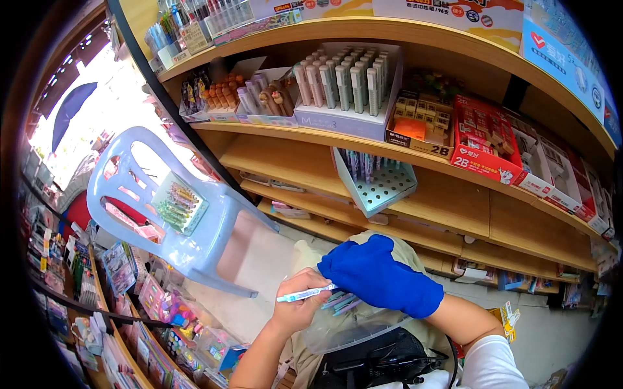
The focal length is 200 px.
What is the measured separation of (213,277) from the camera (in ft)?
1.967

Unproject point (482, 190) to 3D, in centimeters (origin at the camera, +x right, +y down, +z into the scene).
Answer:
(45.9, -1.2, 44.1)

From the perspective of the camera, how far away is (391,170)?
0.473 metres

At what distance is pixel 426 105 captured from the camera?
0.999ft

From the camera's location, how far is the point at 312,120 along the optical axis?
13.05 inches

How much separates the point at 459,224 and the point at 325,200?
18.28 inches

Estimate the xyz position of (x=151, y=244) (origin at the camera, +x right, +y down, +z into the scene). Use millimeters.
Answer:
(-781, 224, 633)

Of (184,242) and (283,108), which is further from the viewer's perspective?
(184,242)

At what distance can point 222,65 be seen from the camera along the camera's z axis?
0.441 meters

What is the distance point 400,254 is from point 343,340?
0.250m

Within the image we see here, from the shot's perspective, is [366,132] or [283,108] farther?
[283,108]

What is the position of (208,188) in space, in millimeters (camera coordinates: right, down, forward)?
(-466, -28, 717)

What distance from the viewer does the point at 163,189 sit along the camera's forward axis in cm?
59.3

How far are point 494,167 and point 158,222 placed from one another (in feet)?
3.613

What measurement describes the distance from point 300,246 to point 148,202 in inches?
28.09

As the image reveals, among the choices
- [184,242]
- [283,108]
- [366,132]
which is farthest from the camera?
[184,242]

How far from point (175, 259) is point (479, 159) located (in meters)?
0.904

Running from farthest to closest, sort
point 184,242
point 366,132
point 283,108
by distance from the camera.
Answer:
point 184,242, point 283,108, point 366,132

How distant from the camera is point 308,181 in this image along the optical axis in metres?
0.573

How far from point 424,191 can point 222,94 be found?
55.7cm

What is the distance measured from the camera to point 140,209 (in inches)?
23.38

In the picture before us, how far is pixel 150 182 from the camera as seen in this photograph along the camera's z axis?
2.101 ft
